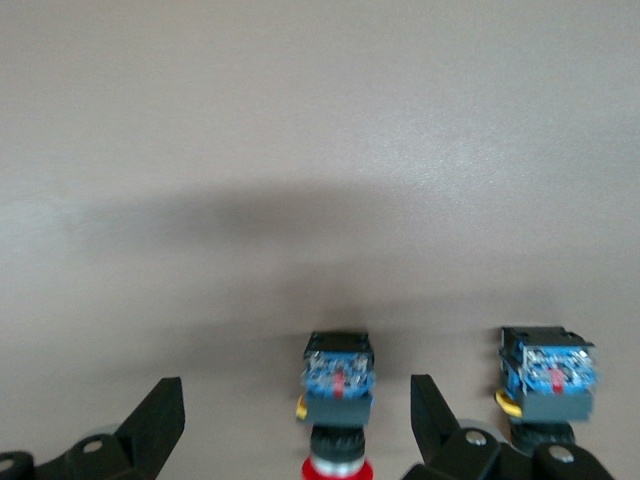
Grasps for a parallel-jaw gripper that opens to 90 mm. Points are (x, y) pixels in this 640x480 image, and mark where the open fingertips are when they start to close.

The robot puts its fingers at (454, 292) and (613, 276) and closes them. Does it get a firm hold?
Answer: No

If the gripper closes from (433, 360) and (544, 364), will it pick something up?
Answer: No

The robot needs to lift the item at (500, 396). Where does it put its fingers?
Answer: [[459, 371], [614, 360]]

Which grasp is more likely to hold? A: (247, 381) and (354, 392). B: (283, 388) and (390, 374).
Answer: B

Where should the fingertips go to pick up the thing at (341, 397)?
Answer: [[283, 367], [392, 373]]

